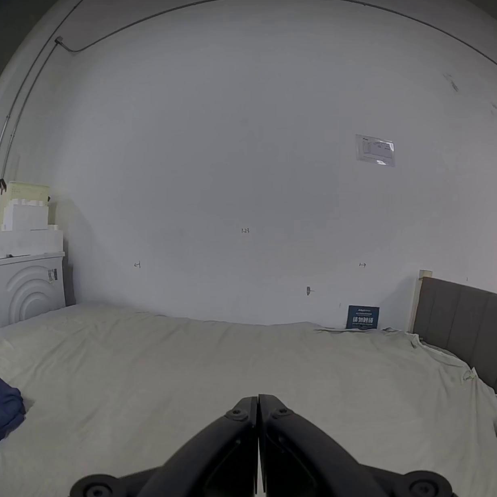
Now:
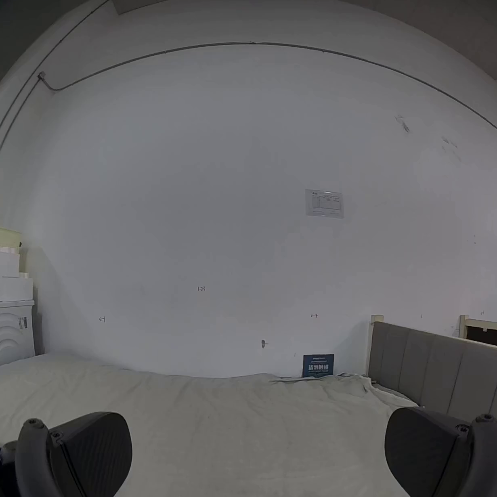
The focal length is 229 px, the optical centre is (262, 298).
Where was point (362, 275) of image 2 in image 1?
[412, 227]
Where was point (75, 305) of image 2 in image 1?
[108, 253]
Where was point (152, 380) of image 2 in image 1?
[190, 325]
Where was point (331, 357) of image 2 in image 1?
[376, 310]
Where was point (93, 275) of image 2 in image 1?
[128, 220]
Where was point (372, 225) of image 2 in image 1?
[422, 178]
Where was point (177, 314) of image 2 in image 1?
[218, 257]
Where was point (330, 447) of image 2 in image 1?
[386, 400]
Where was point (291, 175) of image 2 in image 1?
[340, 119]
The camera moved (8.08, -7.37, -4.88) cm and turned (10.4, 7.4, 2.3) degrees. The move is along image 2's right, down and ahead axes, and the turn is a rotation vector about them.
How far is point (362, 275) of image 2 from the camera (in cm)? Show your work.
Same point in image 1: (412, 227)
Lens distortion: too large to triangulate
Depth ≈ 122.1 cm
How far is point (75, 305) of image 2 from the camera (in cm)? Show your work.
Same point in image 1: (108, 253)
Lens distortion: too large to triangulate
Depth ≈ 115.4 cm
